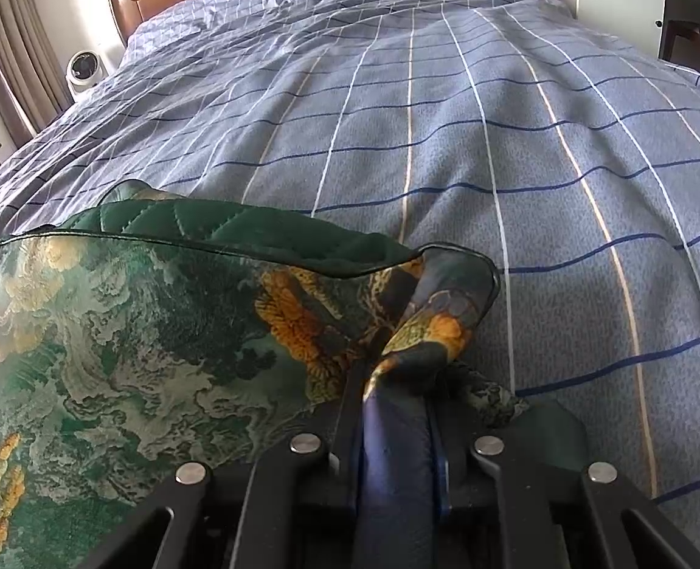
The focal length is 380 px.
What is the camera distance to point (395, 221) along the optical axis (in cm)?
16.9

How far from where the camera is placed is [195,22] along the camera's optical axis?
1.028 m

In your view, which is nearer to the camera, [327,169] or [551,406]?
[551,406]

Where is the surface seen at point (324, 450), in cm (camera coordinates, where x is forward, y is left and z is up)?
(7.7, 0.6, -3.7)

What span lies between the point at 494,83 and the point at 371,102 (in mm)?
90

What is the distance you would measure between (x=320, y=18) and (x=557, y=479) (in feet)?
2.484

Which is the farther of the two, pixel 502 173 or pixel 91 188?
pixel 91 188

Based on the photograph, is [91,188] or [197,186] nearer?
[197,186]

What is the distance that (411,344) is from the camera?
100mm

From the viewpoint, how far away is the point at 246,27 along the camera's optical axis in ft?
2.698

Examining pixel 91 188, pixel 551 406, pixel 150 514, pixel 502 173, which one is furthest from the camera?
pixel 91 188

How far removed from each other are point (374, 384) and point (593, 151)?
0.175 metres

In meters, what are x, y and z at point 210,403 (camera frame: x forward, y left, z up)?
(0.113, 0.047, -0.039)

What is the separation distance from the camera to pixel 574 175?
15.8cm

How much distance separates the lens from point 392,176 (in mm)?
190

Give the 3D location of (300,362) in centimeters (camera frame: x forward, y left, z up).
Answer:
(11.7, 1.6, -2.5)

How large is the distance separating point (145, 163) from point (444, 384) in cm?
33.9

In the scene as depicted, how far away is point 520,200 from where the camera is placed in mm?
158

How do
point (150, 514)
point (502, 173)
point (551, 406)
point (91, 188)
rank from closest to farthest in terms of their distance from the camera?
point (150, 514), point (551, 406), point (502, 173), point (91, 188)

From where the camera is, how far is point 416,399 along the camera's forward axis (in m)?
0.091

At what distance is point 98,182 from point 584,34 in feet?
1.900

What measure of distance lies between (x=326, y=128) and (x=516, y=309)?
6.99 inches

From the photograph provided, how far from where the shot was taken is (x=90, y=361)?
0.114 metres
